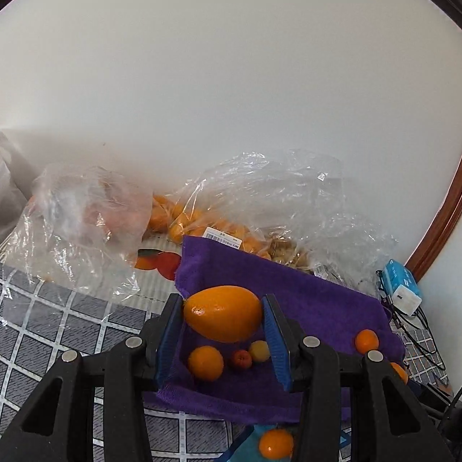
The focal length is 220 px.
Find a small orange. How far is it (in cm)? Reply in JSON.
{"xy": [204, 361], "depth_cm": 17.0}
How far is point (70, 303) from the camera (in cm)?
18.1
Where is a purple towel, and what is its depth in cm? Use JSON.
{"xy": [330, 312], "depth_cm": 30.8}
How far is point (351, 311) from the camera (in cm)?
31.6
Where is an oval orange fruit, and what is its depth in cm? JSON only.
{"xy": [224, 314], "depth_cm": 10.4}
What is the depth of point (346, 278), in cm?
34.7
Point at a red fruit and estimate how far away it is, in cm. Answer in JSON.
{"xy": [168, 262], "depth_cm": 29.8}
